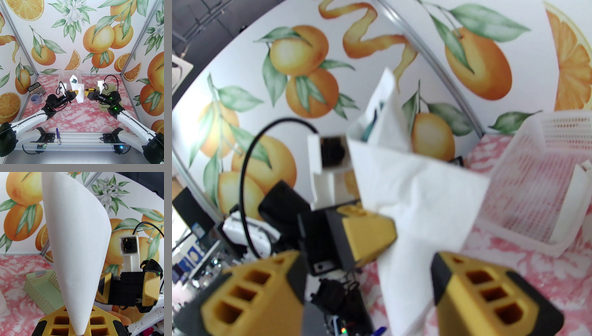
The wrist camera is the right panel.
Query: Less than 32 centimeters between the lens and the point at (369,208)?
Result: yes
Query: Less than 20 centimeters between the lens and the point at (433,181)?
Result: yes
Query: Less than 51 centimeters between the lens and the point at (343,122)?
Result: no
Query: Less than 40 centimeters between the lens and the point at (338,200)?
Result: yes
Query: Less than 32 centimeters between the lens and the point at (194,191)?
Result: no
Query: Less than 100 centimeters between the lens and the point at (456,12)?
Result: yes
